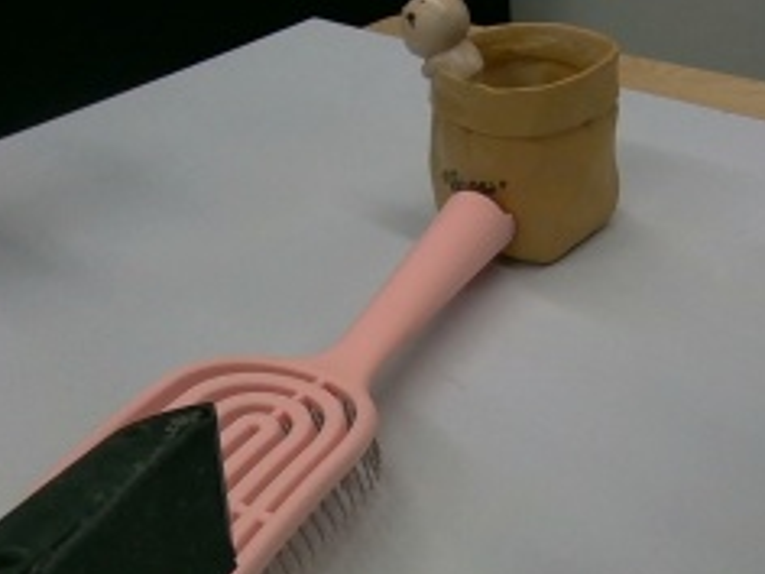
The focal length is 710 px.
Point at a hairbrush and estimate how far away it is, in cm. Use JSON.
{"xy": [293, 403], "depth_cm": 21.5}
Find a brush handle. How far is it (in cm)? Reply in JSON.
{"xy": [468, 231], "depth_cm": 27.5}
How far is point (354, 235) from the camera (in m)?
0.34
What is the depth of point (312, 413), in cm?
21.6
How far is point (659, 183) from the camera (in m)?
0.34
